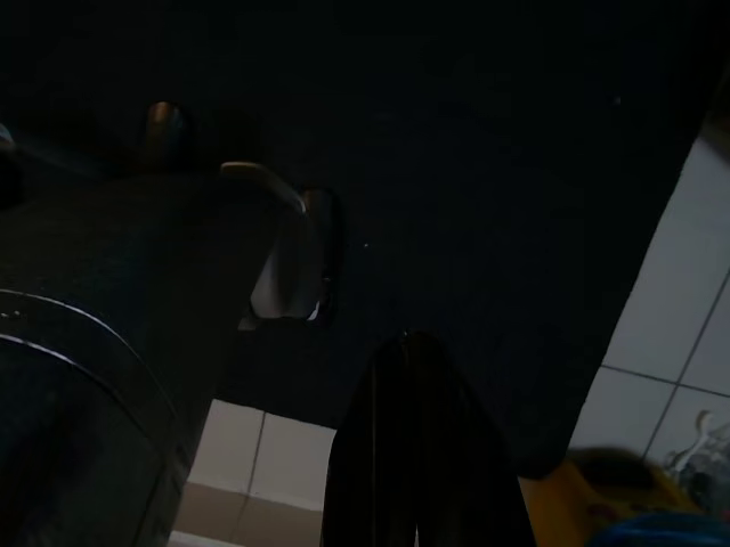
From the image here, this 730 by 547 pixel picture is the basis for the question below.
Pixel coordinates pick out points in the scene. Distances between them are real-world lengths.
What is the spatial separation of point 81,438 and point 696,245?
753mm

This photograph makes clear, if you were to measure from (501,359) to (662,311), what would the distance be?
240 mm

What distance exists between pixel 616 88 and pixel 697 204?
0.201 meters

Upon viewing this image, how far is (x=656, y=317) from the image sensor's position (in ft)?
2.189

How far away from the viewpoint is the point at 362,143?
1.996 ft

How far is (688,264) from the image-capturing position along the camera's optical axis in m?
0.649

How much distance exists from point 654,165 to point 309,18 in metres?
0.485

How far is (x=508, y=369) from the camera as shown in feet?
2.247

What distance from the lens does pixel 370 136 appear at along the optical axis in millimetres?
605

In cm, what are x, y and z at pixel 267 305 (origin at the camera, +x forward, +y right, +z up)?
(31.8, -6.7, -2.6)

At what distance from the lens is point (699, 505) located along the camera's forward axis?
2.445 ft

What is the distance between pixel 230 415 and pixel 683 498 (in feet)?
2.373

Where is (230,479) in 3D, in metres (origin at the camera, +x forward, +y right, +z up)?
(0.767, -0.224, -0.352)

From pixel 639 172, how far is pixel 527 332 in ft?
0.857

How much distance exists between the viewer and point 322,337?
680 mm

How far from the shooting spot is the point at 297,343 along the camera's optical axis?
682 mm

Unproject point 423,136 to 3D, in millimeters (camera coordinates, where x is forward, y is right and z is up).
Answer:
(602, 76, 172)

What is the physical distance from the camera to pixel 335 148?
24.05 inches
